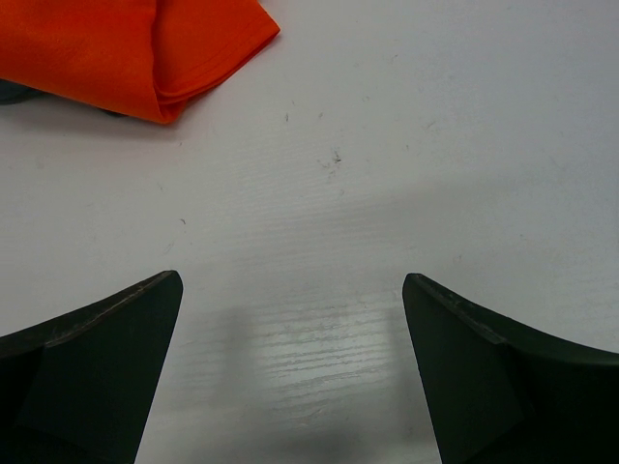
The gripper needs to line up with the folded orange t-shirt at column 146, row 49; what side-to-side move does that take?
left by 3.3 inches
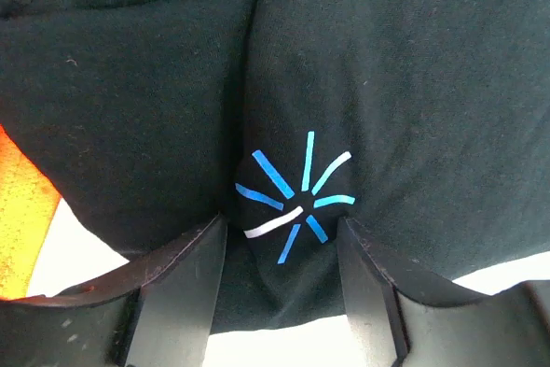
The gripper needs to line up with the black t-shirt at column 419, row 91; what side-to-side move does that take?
right by 2.0 inches
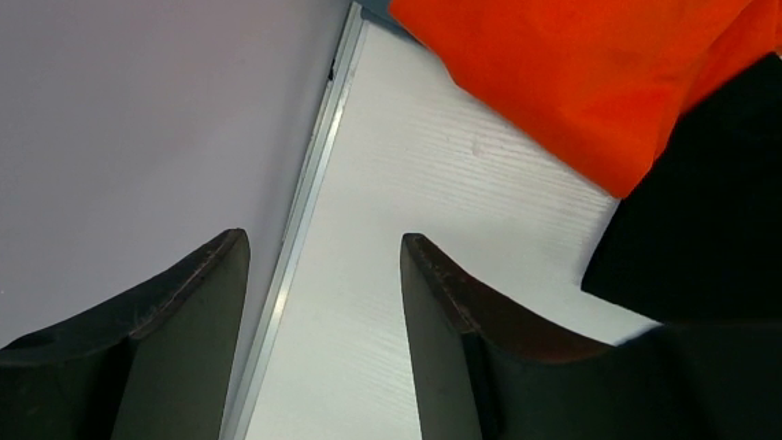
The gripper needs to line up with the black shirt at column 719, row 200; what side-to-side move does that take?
right by 8.8 inches
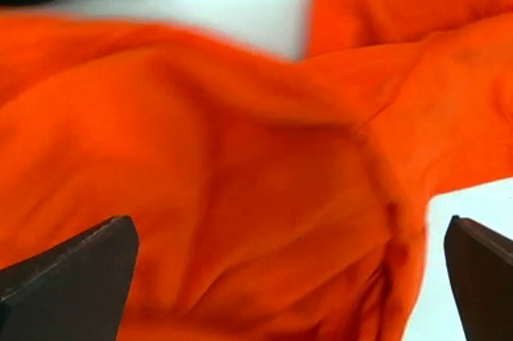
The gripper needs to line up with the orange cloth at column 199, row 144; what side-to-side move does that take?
left by 1.7 inches
